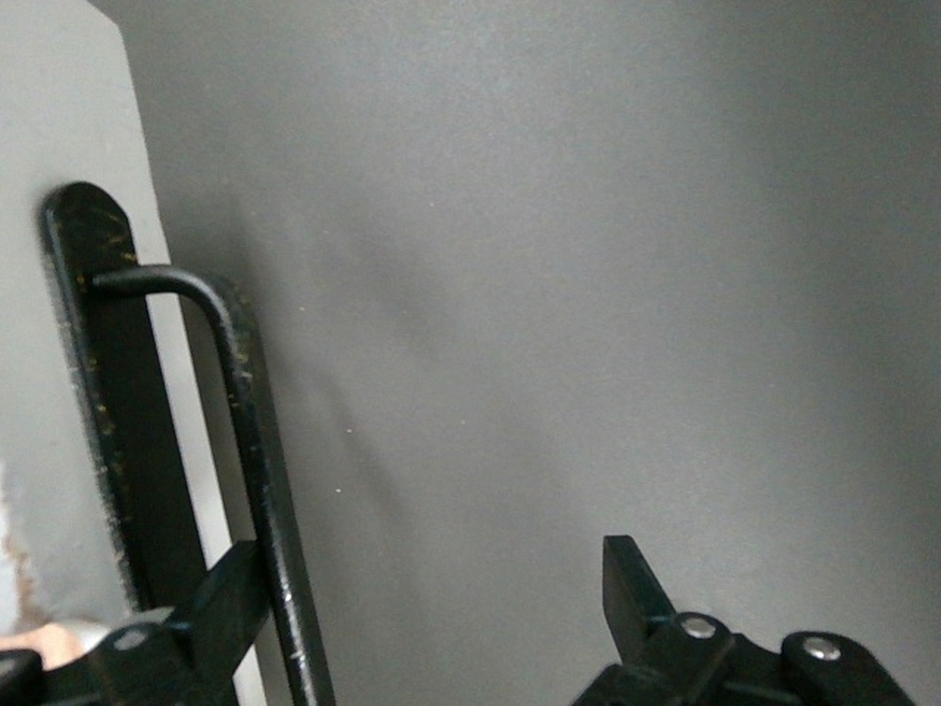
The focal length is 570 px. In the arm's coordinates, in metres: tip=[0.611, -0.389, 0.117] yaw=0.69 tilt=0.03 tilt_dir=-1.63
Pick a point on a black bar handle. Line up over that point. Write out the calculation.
Black bar handle: at (255, 443)
Where the gripper would land: (461, 452)
Gap right in the image ≈ -0.040 m
Gap up in the image ≈ 0.046 m
Image right, in the arm's axes = (cos(yaw), sin(yaw)) = (cos(0.69), sin(0.69)) = (0.771, 0.637)
Image up, in the arm's axes = (-sin(yaw), cos(yaw)) = (-0.637, 0.771)
Move = gap right × image right + gap up × image up = -0.040 × (0.771, 0.637) + 0.046 × (-0.637, 0.771) = (-0.060, 0.010) m
Goal = tip + move = (0.611, -0.389) + (-0.060, 0.010) = (0.551, -0.379) m
Length of the move = √((-0.060)² + 0.010²) = 0.061 m
Lined up before the move (within 0.02 m)? 0.061 ≥ 0.02, so no
